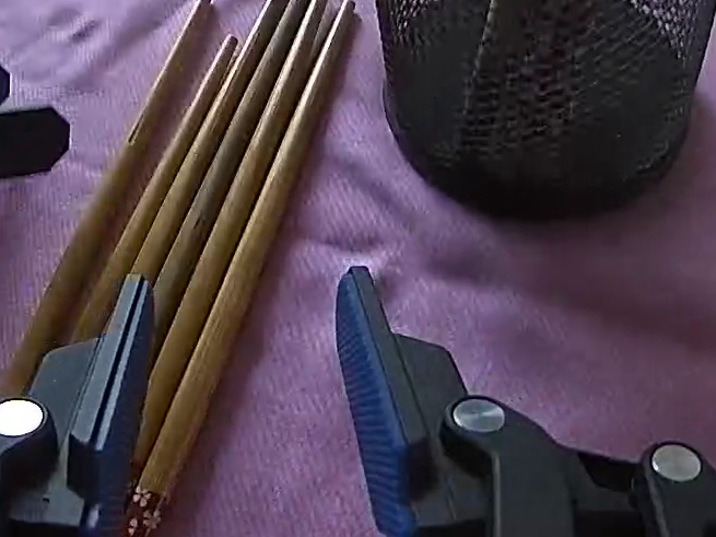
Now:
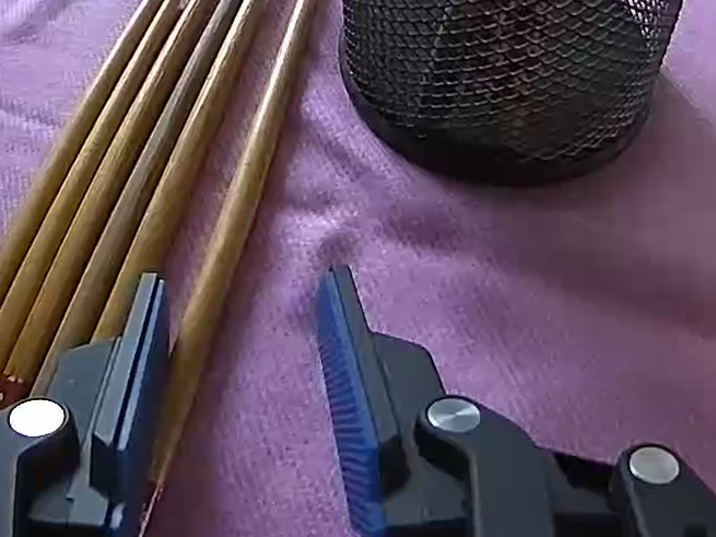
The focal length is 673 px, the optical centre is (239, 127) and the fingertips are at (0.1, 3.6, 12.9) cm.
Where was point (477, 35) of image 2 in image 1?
[509, 76]
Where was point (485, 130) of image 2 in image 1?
[523, 164]
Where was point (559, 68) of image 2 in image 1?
[591, 102]
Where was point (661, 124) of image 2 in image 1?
[697, 150]
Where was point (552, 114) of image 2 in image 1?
[587, 145]
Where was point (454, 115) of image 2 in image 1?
[492, 151]
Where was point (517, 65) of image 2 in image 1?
[550, 101]
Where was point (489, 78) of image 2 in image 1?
[523, 115]
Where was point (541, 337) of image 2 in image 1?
[578, 370]
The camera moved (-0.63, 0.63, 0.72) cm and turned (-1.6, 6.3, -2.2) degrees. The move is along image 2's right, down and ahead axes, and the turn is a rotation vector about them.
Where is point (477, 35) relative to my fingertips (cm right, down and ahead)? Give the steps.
Match in image 1: (509, 76)
Lens distortion: large, but it mostly cancels out here
Without the rotation = (509, 76) rotated by (1.6, -6.3, 2.2) degrees = (429, 68)
Shift in x = 429 - 477 = -48 px
Pixels from centre = 429 - 239 = 190 px
Depth = (focal length · move right - pixels from centre · move ahead) / shift = (673 · (-0.63) - 190 · 0.72) / (-48) = (-423.99 - 136.8) / (-48) = -560.79 / (-48) = 11.7 cm
Right of the camera ≈ 4.4 cm
Down from the camera ≈ -1.7 cm
From the fingertips = (right, down, depth) - fingertips = (4.4, -1.7, 11.7) - (0.1, 3.6, 12.9) = (4.3, -5.3, -1.2) cm
Between the fingers? no
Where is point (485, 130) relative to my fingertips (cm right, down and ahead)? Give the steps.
Match in image 1: (523, 164)
Lens distortion: too large to triangulate
Depth by eye ≈ 12.9 cm
Right of the camera ≈ 5.0 cm
Down from the camera ≈ 0.1 cm
From the fingertips = (right, down, depth) - fingertips = (5.0, 0.1, 12.9) - (0.1, 3.6, 12.9) = (4.9, -3.5, 0.0) cm
Between the fingers? no
